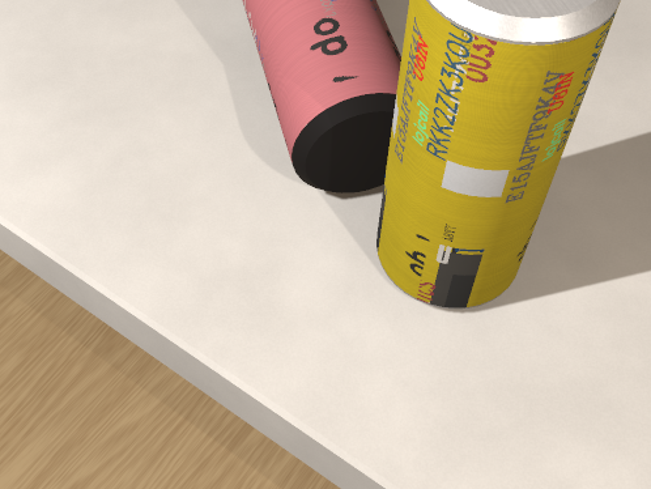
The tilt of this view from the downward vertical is 35°.
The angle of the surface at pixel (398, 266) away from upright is 0°.
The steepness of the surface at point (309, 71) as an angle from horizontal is 35°.
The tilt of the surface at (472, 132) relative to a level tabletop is 90°.
